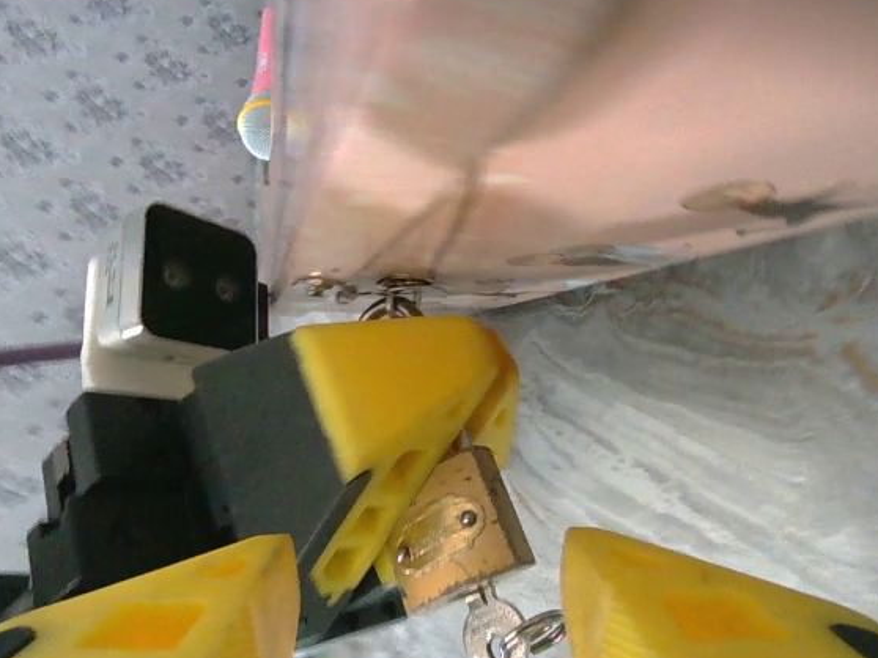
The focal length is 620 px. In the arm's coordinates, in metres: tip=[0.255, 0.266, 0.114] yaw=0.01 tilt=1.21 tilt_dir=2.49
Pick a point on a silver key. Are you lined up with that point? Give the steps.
Silver key: pixel (493, 616)
Spot straight below the gripper: (829, 514)
Error right in the picture ≈ -0.024 m
Error up in the picture ≈ -0.017 m
Picture right, in the arm's axes = (cos(yaw), sin(yaw)) = (cos(0.01), sin(0.01)) = (1.000, 0.010)
Picture up, in the arm's axes = (-sin(yaw), cos(yaw)) = (-0.010, 1.000)
Move = error right · picture right + error up · picture up = -0.024 · (1.000, 0.010) + (-0.017) · (-0.010, 1.000) = (-0.024, -0.017) m
New position = tip + move = (0.255, 0.266) + (-0.024, -0.017) = (0.231, 0.249) m
Distance to move = √((-0.024)² + (-0.017)²) = 0.029 m
Lined up (within 0.02 m)? 0.029 ≥ 0.02, so no
